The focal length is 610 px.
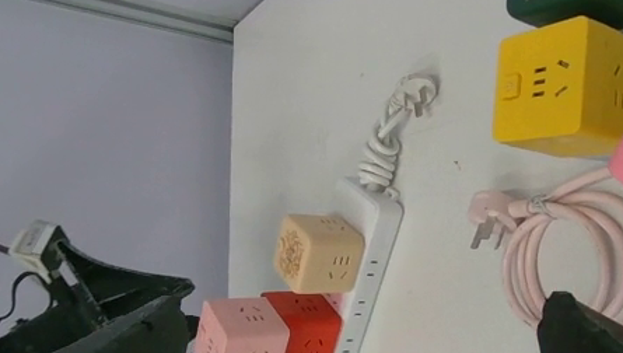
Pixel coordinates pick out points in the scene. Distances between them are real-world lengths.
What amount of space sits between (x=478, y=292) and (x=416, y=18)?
9.77 inches

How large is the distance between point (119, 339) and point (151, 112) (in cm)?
82.4

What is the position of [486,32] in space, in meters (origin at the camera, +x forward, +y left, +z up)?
(0.465, -0.135, 0.110)

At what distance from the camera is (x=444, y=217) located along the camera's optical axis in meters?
0.488

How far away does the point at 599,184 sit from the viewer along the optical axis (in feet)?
1.193

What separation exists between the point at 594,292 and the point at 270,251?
0.466 m

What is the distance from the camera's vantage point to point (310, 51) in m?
0.720

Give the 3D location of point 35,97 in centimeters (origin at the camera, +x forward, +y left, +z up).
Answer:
(84.3, 35.9, 10.2)

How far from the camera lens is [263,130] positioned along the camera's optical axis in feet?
2.663

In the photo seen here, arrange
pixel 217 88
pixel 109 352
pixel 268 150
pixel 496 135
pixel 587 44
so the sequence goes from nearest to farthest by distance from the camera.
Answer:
pixel 109 352 < pixel 587 44 < pixel 496 135 < pixel 268 150 < pixel 217 88

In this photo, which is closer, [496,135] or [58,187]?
[496,135]

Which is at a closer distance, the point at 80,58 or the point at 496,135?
the point at 496,135

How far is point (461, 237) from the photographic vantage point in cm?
46.8

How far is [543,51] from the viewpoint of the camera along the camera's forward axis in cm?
30.9

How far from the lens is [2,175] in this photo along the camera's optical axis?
81.4 cm

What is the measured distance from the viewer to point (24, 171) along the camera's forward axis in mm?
825

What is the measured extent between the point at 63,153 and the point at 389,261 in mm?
513

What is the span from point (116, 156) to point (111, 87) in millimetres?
95

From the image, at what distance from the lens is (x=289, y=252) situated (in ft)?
1.732

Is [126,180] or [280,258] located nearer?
[280,258]

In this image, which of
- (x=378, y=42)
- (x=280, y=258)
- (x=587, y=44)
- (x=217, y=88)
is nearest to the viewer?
(x=587, y=44)

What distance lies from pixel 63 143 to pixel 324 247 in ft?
1.605

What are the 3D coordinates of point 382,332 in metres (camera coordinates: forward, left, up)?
(0.544, -0.066, -0.142)
